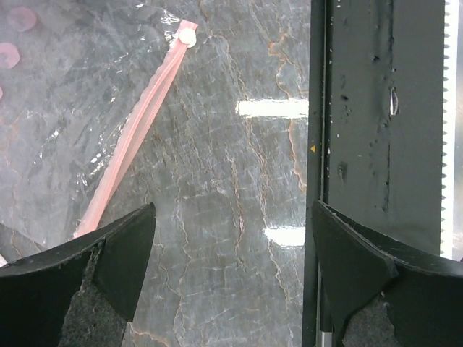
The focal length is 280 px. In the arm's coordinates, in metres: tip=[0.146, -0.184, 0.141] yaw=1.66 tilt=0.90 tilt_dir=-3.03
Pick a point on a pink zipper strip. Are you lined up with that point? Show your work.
Pink zipper strip: at (140, 119)
Spot straight below the gripper: (238, 196)
Error right in the image ≈ -0.097 m
Error up in the image ≈ 0.078 m
Image right, in the arm's axes = (cos(yaw), sin(yaw)) = (cos(1.66), sin(1.66)) = (-0.089, 0.996)
Image up, in the arm's axes = (-sin(yaw), cos(yaw)) = (-0.996, -0.089)
Move = error right × image right + error up × image up = -0.097 × (-0.089, 0.996) + 0.078 × (-0.996, -0.089) = (-0.069, -0.104) m
Goal = tip + move = (0.146, -0.184) + (-0.069, -0.104) = (0.077, -0.288) m
Length of the move = √((-0.069)² + (-0.104)²) = 0.125 m
Lined up (within 0.02 m)? 0.125 ≥ 0.02, so no
